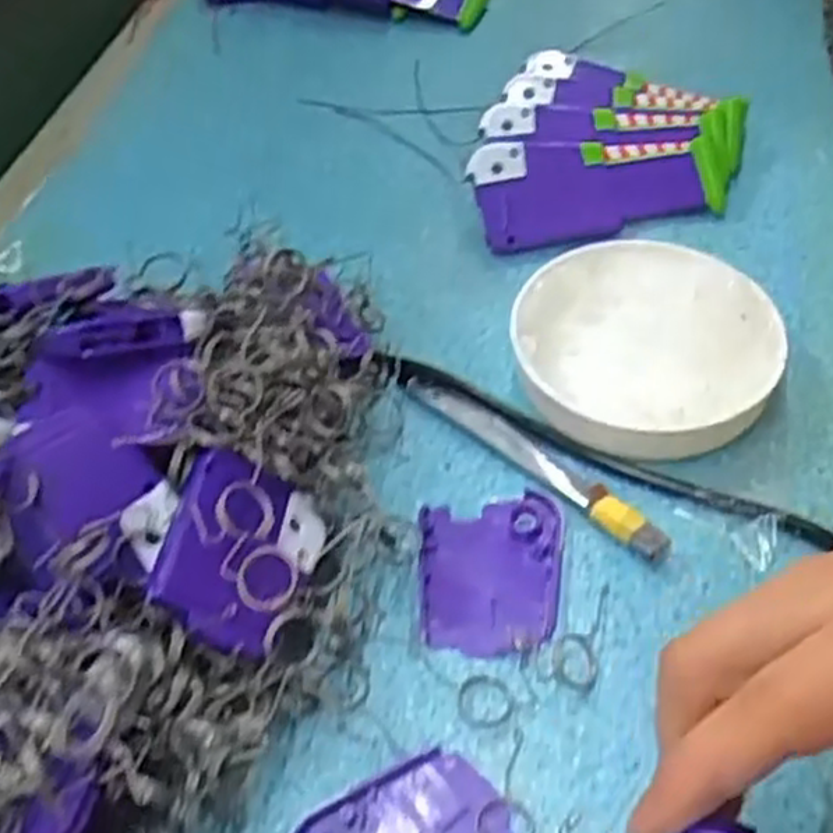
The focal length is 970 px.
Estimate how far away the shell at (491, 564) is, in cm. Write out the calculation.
Edges: (496, 500), (496, 657)
Real size across the line of sight ≈ 5.7 cm
Apparent size = 657 - 500 = 157 px
Distance = focal length × real size / apparent size = 970 × 5.7 / 157 = 35.2 cm
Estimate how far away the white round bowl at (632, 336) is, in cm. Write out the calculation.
Edges: (511, 345), (788, 345)
Real size across the line of sight ≈ 11.3 cm
Apparent size = 788 - 511 = 277 px
Distance = focal length × real size / apparent size = 970 × 11.3 / 277 = 39.6 cm
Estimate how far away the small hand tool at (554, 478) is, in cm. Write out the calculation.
Edges: (413, 377), (666, 552)
Real size across the line of sight ≈ 11.9 cm
Apparent size = √((666 - 413)² + (552 - 377)²) = 308 px
Distance = focal length × real size / apparent size = 970 × 11.9 / 308 = 37.5 cm
